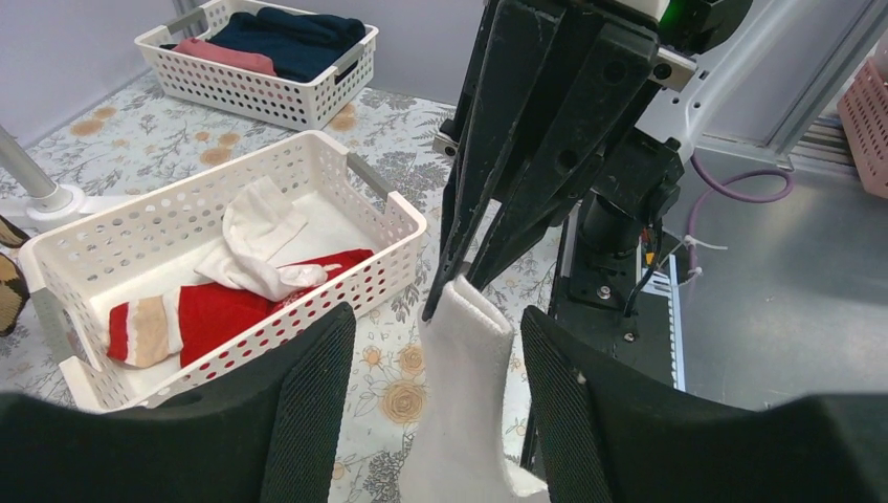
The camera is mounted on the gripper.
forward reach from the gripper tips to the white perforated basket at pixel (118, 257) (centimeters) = 20
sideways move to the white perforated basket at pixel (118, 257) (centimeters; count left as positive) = +32
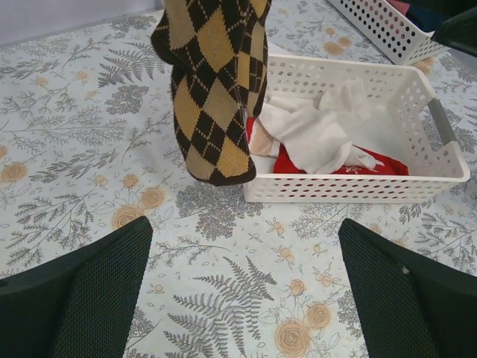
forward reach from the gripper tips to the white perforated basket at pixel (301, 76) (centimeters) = 36
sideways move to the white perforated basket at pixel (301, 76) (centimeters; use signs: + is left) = -8
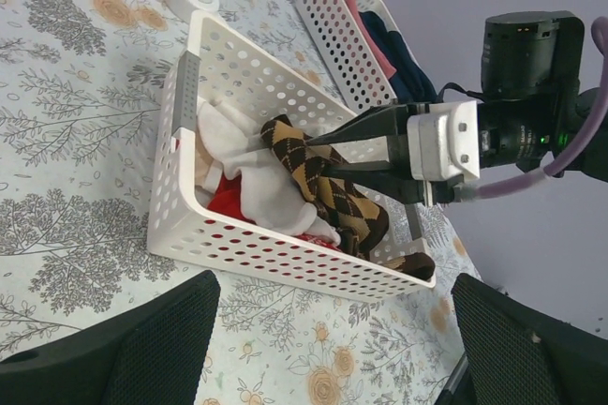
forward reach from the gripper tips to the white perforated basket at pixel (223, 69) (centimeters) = 29
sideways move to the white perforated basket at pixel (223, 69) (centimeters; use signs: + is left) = +12
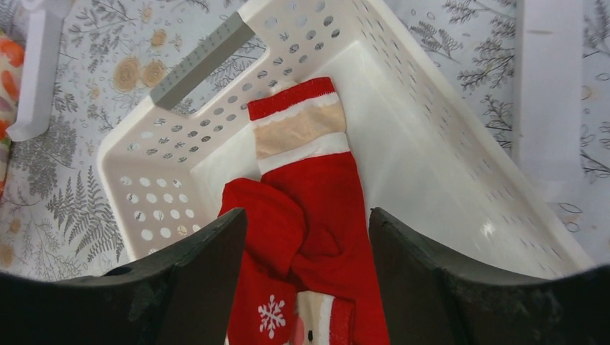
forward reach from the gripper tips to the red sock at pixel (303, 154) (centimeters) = 8
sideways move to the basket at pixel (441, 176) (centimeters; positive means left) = -9
